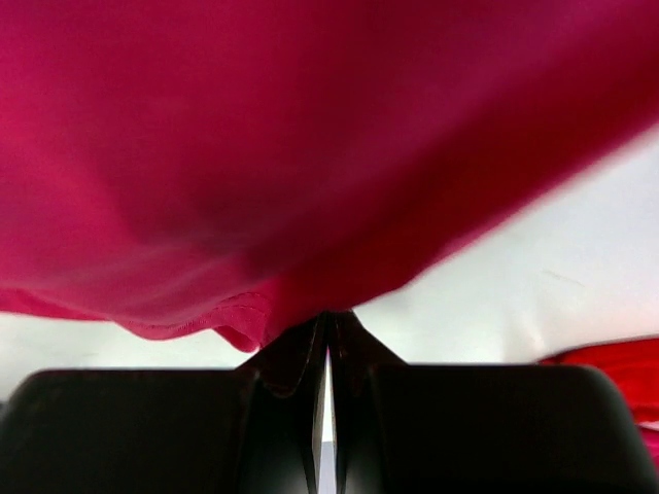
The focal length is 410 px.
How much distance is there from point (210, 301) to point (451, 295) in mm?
88

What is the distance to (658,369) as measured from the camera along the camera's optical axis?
21.5 cm

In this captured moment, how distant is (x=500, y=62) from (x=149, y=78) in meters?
0.065

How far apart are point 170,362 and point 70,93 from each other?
0.508 feet

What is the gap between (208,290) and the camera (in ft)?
0.424

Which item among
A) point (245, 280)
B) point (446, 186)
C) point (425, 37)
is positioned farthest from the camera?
point (245, 280)

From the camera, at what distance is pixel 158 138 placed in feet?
0.277

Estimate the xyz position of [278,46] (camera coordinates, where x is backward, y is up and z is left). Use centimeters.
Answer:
(-7.1, 3.5, 0.8)

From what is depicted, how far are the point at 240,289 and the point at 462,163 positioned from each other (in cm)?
7.7

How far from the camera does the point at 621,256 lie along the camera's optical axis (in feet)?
0.441

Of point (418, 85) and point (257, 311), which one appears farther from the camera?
point (257, 311)

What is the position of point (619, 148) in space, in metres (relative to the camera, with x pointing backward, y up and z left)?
(-0.090, 0.022, -0.066)

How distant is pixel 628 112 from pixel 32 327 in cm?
19.9

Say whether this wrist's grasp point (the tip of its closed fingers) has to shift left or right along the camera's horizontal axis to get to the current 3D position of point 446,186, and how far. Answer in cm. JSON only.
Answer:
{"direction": "right", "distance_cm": 3.0}

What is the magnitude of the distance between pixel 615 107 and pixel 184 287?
0.120 metres

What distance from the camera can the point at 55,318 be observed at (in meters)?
0.139

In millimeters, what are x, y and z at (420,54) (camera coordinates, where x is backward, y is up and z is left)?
(-73, 35, -17)

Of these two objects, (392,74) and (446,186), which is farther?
(446,186)

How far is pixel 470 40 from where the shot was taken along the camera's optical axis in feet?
0.235

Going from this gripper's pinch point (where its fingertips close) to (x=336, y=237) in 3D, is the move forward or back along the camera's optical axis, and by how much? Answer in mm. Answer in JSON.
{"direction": "back", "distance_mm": 37}

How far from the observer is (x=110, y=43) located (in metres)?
0.069

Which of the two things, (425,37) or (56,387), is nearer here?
(56,387)

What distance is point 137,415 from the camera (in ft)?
0.102

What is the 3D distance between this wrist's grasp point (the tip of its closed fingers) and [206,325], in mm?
45

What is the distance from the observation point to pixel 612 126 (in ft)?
0.280

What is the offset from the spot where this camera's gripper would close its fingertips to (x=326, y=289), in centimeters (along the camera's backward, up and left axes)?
(2.1, 0.7, 0.0)

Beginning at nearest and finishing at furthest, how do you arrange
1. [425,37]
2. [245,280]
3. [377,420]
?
[377,420] → [425,37] → [245,280]
